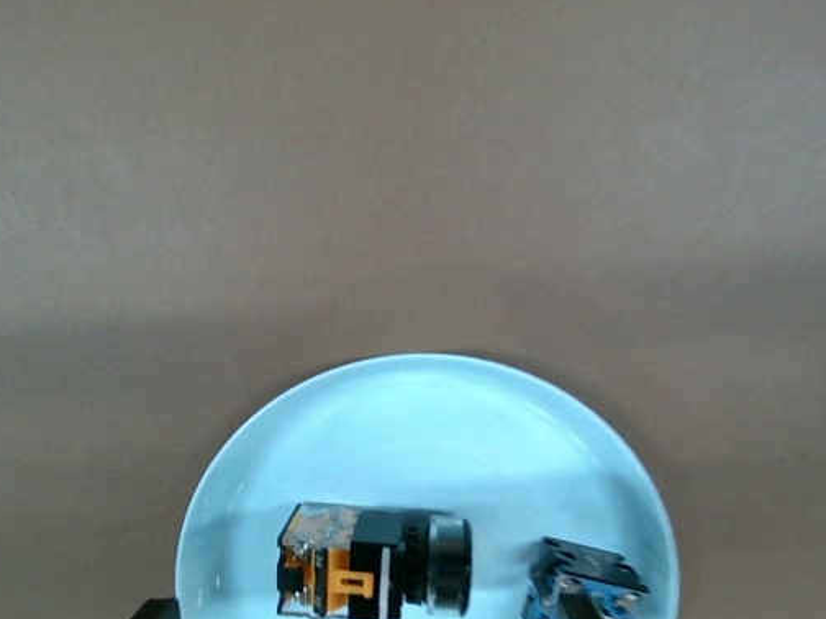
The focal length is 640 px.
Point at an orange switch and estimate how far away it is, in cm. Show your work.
Location: (371, 565)
Opposite edges: (278, 558), (471, 571)
Apparent span = √((471 − 278)² + (571 − 558)²) = 193 px
True span ≈ 6.5 cm
Distance from the camera = focal length × true span ÷ apparent span = 640 × 6.5 ÷ 193 = 21.6 cm
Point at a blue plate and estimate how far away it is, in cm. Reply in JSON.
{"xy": [374, 444], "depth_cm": 23.8}
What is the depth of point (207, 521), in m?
0.234
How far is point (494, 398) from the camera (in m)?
0.233
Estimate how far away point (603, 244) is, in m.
0.228
